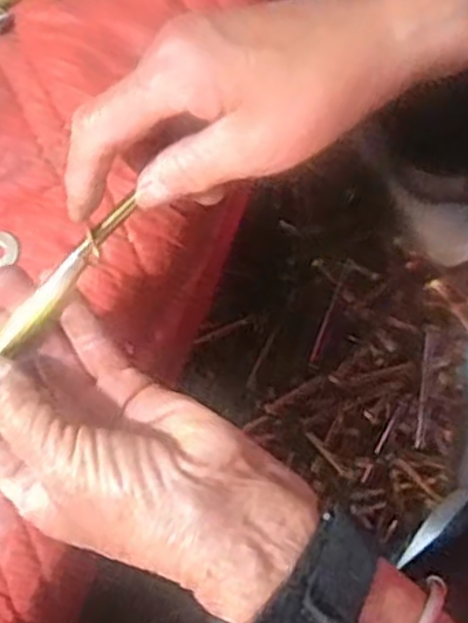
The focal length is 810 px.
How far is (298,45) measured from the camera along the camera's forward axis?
28.1 cm

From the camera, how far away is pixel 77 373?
352 millimetres

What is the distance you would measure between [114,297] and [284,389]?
1.190ft

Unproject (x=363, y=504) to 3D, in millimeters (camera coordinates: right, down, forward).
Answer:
(115, 170, 747)

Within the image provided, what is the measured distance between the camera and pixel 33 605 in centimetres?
39.4

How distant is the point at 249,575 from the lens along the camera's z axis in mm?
297

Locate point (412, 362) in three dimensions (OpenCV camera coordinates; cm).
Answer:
(16.2, 4.5, 74.4)

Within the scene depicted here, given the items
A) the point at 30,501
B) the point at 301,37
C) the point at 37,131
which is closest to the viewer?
the point at 301,37

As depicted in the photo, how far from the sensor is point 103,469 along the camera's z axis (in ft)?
0.992

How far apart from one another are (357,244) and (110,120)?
51.4 cm

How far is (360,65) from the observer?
28.2 cm

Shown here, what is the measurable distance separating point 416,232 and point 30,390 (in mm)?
523

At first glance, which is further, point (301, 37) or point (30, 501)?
point (30, 501)

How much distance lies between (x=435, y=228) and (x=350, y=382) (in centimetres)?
16.9

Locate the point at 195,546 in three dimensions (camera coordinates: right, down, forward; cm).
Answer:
(-1.3, 8.2, 29.7)

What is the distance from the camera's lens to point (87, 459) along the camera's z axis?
30.5 centimetres

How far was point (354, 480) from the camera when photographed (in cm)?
72.8

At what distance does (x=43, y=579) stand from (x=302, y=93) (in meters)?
0.256

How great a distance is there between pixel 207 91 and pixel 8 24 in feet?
0.606

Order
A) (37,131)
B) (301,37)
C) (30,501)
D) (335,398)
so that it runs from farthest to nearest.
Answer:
(335,398) → (37,131) → (30,501) → (301,37)

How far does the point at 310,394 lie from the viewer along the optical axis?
2.406ft

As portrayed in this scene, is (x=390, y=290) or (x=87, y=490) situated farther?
(x=390, y=290)

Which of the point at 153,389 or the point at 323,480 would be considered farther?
the point at 323,480
